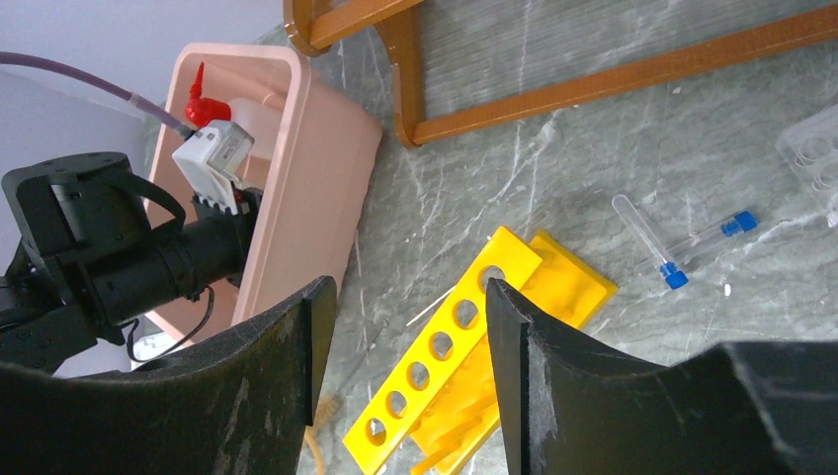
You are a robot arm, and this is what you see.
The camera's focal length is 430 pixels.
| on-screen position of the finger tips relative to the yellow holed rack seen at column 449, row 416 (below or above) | Above |
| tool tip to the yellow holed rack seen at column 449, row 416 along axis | 1.8 in |
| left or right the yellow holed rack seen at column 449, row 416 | Right |
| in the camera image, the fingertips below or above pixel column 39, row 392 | Above |
